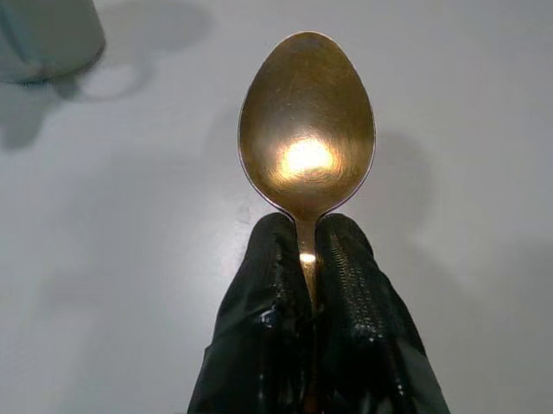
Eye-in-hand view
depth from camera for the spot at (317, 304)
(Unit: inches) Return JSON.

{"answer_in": 2.9}

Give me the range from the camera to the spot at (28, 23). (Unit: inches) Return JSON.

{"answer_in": 7.1}

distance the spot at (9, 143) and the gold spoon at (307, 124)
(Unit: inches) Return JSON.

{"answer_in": 6.4}

